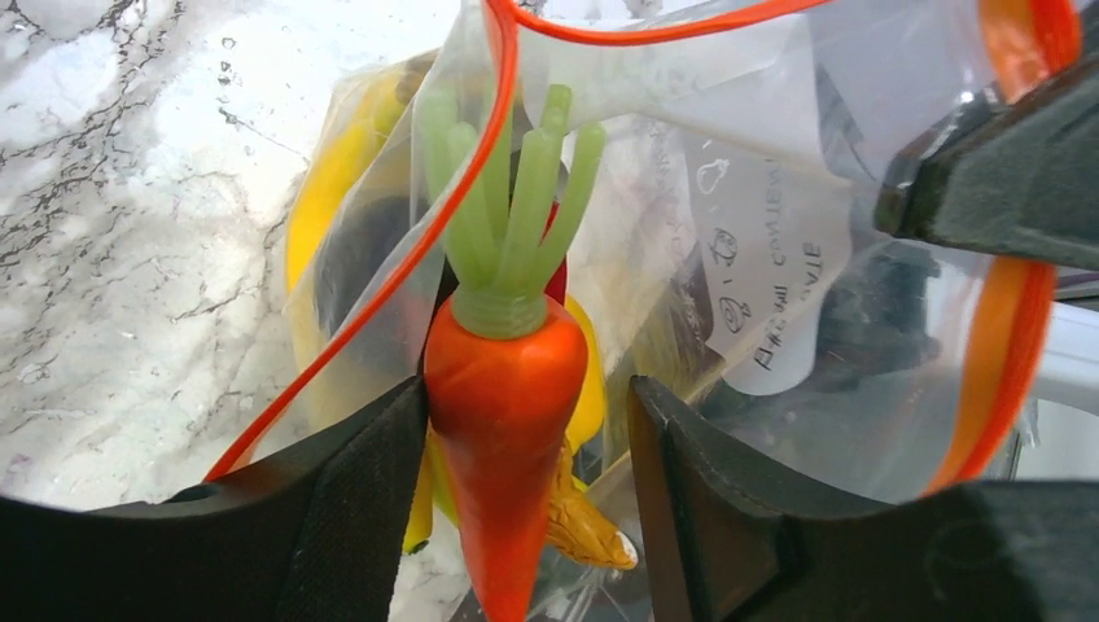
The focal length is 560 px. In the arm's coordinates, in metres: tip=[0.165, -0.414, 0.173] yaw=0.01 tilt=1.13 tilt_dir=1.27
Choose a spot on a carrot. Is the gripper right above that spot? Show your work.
Carrot: at (506, 350)
Spot straight below the gripper: (527, 387)
Offset right in the image: about -0.018 m
Offset up in the image: about 0.008 m
Image right, in the arm's axes = (cos(yaw), sin(yaw)) = (cos(0.01), sin(0.01)) = (1.000, 0.010)
Image up, in the arm's axes = (-sin(yaw), cos(yaw)) = (-0.010, 1.000)
Move = offset right * image right + offset up * image up = -0.018 * (1.000, 0.010) + 0.008 * (-0.010, 1.000) = (-0.018, 0.008) m
New position = tip + move = (0.165, -0.414) + (-0.018, 0.008) = (0.147, -0.406) m
Distance to move = sqrt((-0.018)^2 + 0.008^2) = 0.01970 m
Lined up (within 0.02 m)? 0.01970 < 0.02, so yes
